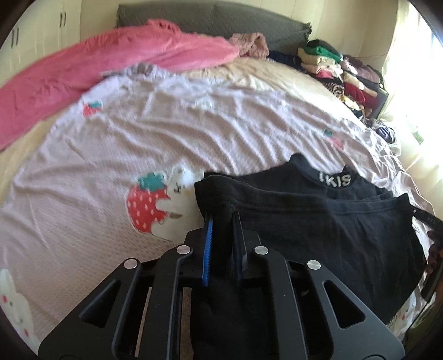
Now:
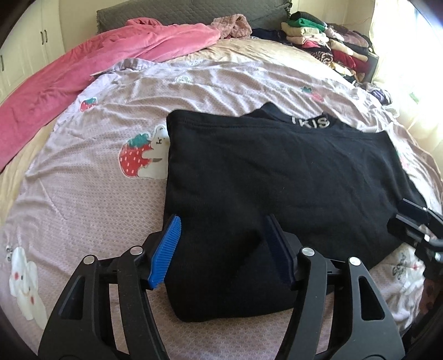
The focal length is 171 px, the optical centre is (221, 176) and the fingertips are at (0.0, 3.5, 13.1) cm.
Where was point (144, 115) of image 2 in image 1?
[157, 144]
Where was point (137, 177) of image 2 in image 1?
[151, 234]
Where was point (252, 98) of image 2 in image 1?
[278, 141]
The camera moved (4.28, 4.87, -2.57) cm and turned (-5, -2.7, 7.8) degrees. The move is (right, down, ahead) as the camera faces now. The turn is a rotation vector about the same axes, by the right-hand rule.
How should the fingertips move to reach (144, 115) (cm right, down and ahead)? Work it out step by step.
In image 1: (157, 144)
Lens distortion: too large to triangulate
Depth by eye ≈ 24.8 cm
Right of the camera ≈ -12.7 cm
Down from the camera ≈ -10.2 cm
Offset = (right, down, depth) − fingertips = (-12.7, -10.2, 24.8) − (0.0, 3.5, 13.1) = (-12.7, -13.7, 11.7) cm
Between the fingers? no
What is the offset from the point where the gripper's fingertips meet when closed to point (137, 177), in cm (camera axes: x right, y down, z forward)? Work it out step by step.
In image 1: (151, 234)
Lens distortion: too large to triangulate
Depth by eye ≈ 17.5 cm
Right of the camera ≈ -9.4 cm
Down from the camera ≈ 0.0 cm
Offset = (right, down, depth) − fingertips = (-9.4, 0.0, 17.5) − (0.0, 3.5, 13.1) = (-9.4, -3.5, 4.4) cm
Between the fingers? no
